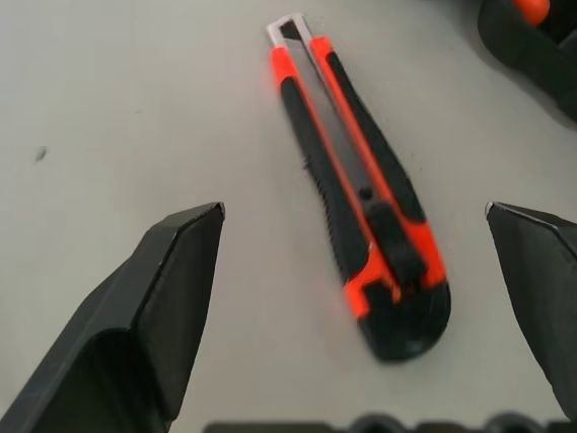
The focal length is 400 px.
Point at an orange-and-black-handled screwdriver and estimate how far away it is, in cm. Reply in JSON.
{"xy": [386, 255], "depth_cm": 14.4}
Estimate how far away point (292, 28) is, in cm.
19.3
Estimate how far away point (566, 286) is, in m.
0.071
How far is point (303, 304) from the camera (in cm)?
14.9
